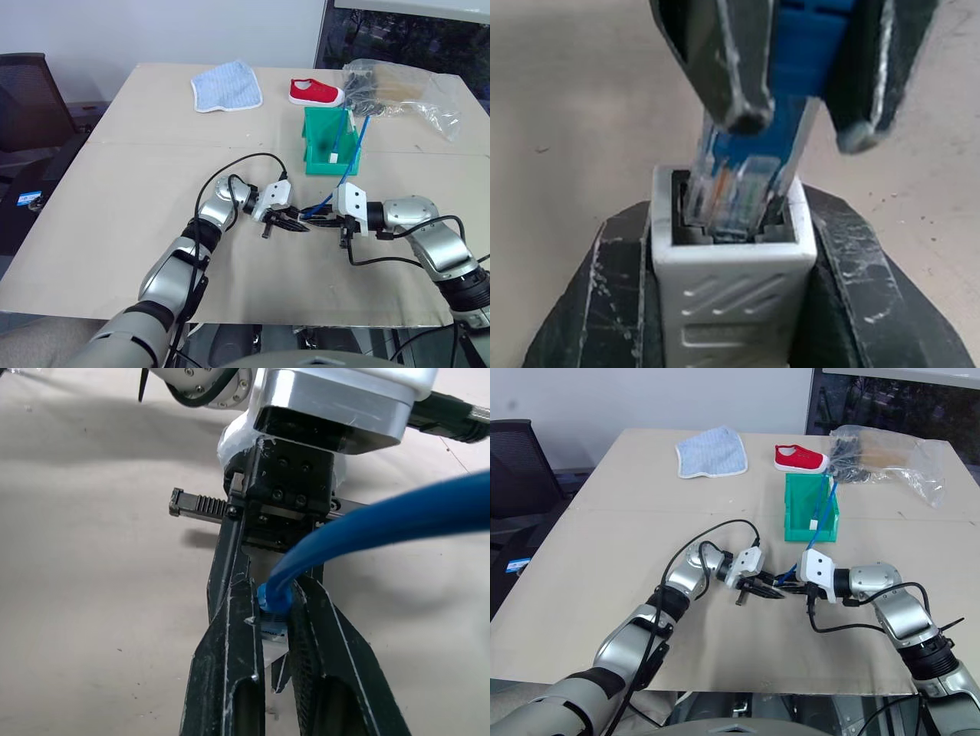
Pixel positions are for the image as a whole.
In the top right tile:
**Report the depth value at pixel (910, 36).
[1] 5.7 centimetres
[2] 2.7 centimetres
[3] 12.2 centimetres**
[1]

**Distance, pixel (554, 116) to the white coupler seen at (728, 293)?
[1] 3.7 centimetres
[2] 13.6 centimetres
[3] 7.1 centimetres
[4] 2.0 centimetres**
[3]

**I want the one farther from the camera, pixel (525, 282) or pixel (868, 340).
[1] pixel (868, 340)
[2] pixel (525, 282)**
[2]

